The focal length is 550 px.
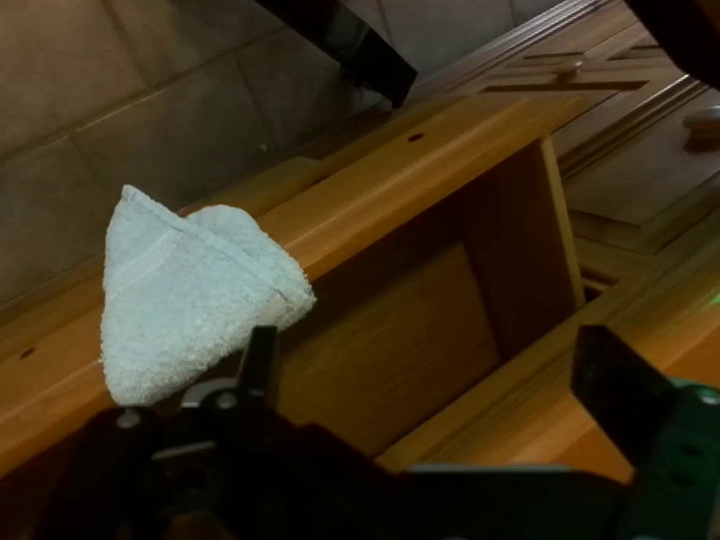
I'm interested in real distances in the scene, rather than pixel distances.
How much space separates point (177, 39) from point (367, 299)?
660 millimetres

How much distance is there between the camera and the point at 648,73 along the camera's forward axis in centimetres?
74.6

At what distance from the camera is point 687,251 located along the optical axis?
41.9 centimetres

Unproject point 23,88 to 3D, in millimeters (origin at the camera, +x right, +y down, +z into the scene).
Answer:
(-517, -278, 814)

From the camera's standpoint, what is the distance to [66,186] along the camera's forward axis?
875mm

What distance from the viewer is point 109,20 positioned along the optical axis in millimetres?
850

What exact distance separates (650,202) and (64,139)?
82.6 centimetres

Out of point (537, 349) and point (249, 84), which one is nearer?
point (537, 349)

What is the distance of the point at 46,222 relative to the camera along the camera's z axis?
2.865 ft

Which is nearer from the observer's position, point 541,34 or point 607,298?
point 607,298

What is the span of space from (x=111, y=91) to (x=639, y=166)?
2.531 ft

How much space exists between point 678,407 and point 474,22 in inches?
46.61

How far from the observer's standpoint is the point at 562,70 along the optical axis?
2.913 feet

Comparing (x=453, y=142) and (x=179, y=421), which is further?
(x=453, y=142)

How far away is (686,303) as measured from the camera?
32.1cm

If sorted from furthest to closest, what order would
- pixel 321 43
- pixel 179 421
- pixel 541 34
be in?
1. pixel 541 34
2. pixel 321 43
3. pixel 179 421

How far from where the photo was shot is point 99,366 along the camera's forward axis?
27.8cm

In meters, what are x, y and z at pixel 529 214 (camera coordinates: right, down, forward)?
(0.127, -0.042, 0.425)

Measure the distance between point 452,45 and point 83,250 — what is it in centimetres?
82.1

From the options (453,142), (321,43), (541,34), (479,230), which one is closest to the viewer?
(453,142)

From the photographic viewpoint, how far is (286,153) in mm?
1039

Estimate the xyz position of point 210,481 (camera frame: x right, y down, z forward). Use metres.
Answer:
(-0.032, 0.045, 0.114)

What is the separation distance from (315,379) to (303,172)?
39.4 cm
